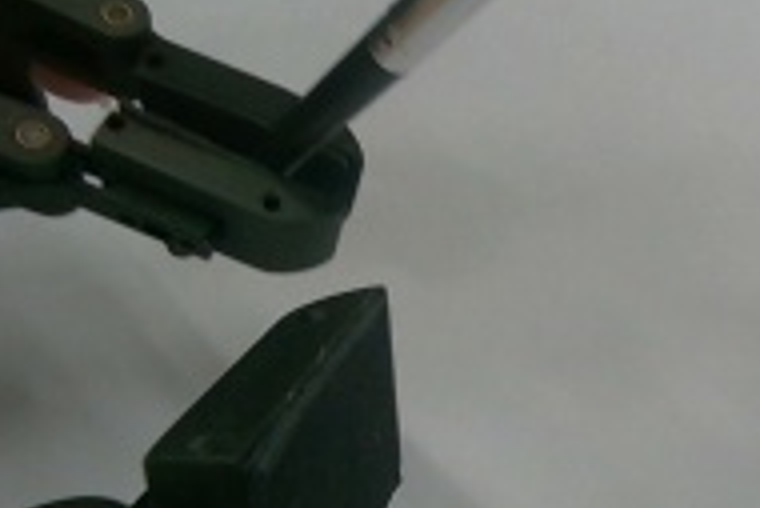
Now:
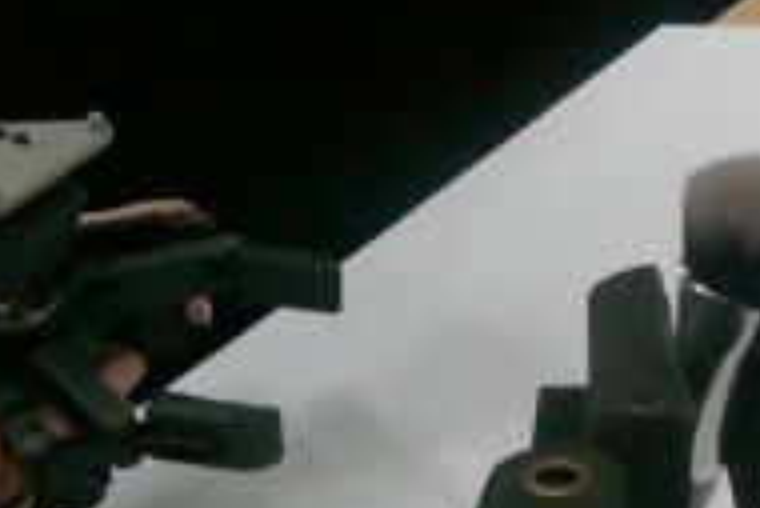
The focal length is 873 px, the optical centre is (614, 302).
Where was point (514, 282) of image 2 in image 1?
out of view
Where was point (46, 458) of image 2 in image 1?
moved
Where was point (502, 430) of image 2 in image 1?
hidden
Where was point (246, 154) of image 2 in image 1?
out of view
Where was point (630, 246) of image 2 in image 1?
out of view
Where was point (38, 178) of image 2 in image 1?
out of view
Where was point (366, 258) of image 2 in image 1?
out of view
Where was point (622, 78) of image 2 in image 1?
out of view
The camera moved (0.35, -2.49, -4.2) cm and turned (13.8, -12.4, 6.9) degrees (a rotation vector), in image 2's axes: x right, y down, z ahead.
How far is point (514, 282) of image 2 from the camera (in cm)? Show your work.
In image 1: out of view, so can't triangulate
Depth ≈ 44.1 cm
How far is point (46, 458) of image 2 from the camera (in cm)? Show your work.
In image 1: it moved, so can't triangulate
Depth ≈ 24.8 cm
